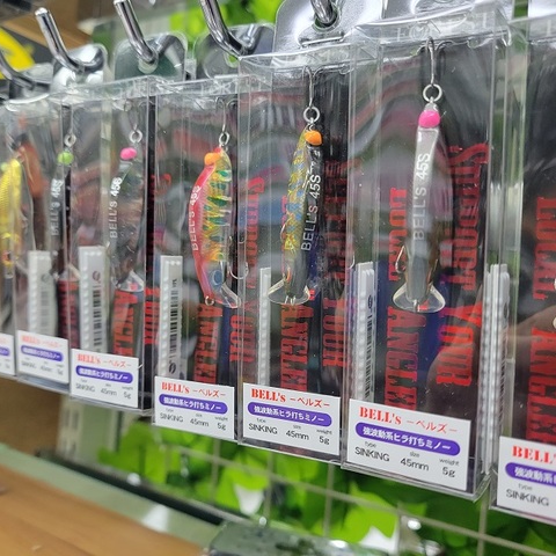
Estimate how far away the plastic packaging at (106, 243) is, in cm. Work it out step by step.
Endpoints: (106, 83), (106, 404)
Physical span ≈ 10.8 cm
Apparent span = 404 − 83 = 321 px
Focal length ≈ 560 px
Distance from the camera = focal length × physical span / apparent span = 560 × 10.8 / 321 = 18.8 cm
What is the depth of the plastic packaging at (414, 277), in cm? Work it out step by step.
Endpoints: (432, 0), (411, 484)
Physical span ≈ 11.5 cm
Apparent span = √((432 − 411)² + (484 − 0)²) = 484 px
Distance from the camera = focal length × physical span / apparent span = 560 × 11.5 / 484 = 13.3 cm
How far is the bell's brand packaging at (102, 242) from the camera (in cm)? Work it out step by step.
Endpoints: (106, 83), (106, 405)
Physical span ≈ 10.8 cm
Apparent span = 405 − 83 = 322 px
Distance from the camera = focal length × physical span / apparent span = 560 × 10.8 / 322 = 18.8 cm
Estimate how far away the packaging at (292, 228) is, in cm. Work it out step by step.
Endpoints: (295, 52), (292, 453)
Physical span ≈ 11.0 cm
Apparent span = √((295 − 292)² + (453 − 52)²) = 401 px
Distance from the camera = focal length × physical span / apparent span = 560 × 11.0 / 401 = 15.4 cm
